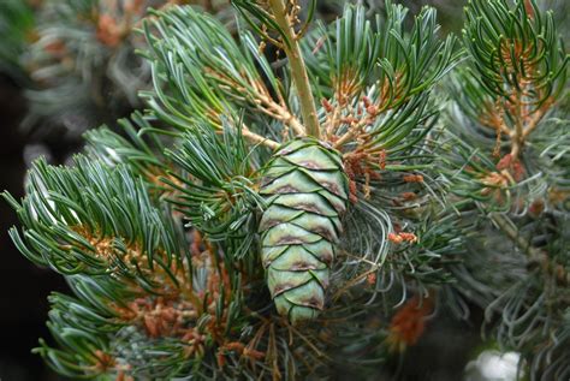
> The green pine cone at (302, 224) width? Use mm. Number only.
34
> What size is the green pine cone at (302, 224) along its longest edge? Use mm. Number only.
78
